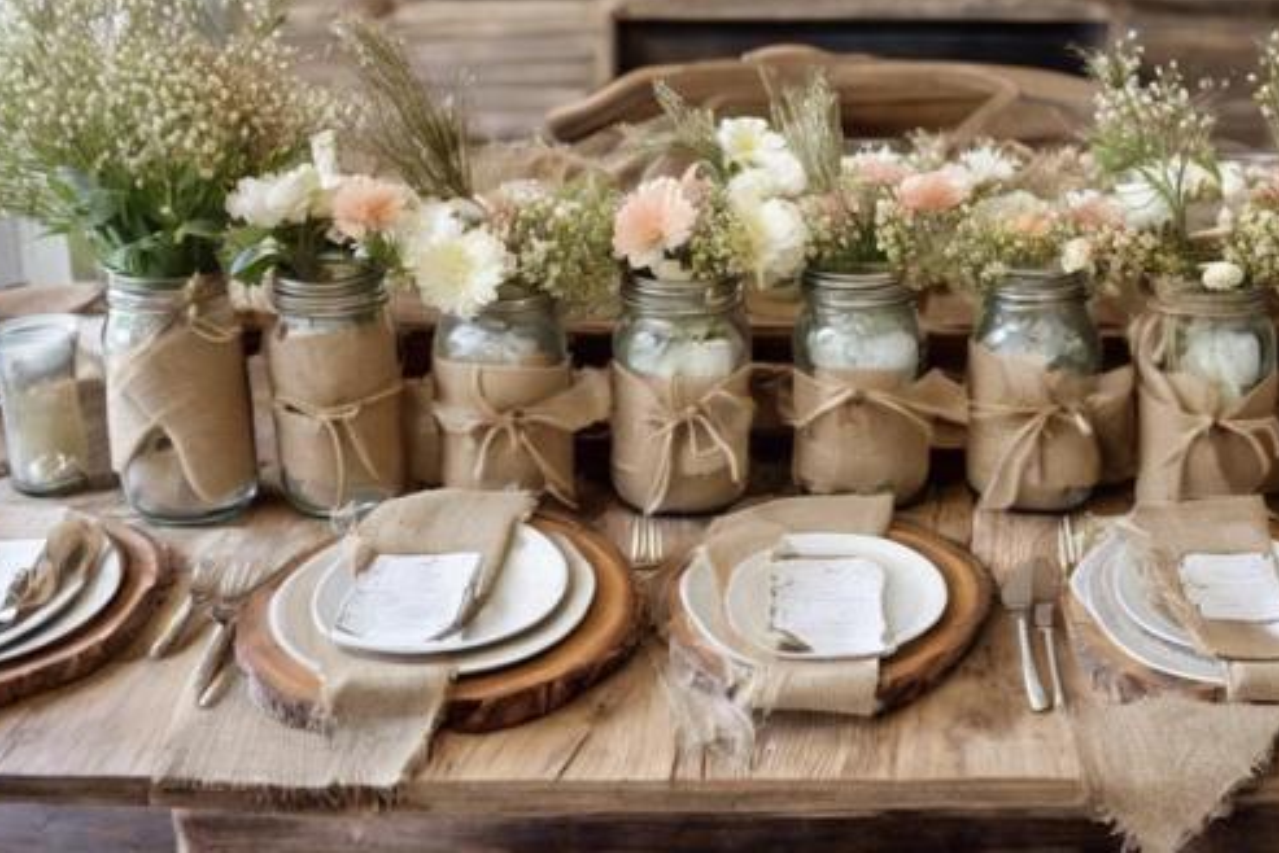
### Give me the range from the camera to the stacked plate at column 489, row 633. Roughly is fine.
About 6 feet

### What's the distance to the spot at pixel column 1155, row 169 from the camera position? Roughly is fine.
About 7 feet

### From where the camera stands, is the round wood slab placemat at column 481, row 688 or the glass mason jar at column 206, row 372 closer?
The round wood slab placemat

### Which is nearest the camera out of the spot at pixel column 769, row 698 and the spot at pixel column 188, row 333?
The spot at pixel column 769, row 698

